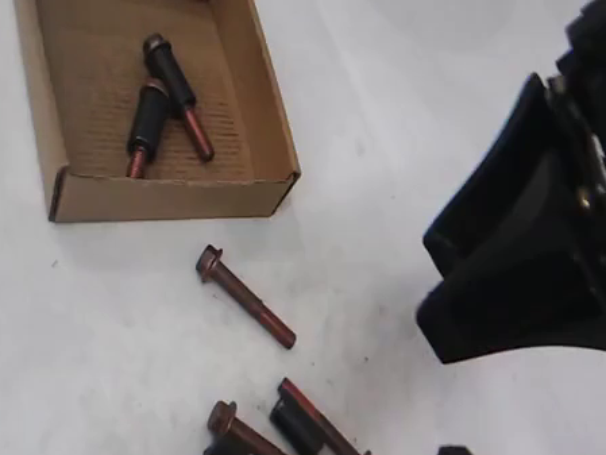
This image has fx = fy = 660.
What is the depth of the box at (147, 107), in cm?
32.5
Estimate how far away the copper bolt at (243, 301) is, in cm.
33.0
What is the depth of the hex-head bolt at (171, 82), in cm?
36.1
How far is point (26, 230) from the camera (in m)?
0.306
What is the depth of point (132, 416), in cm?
29.4
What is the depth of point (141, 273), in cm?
32.6
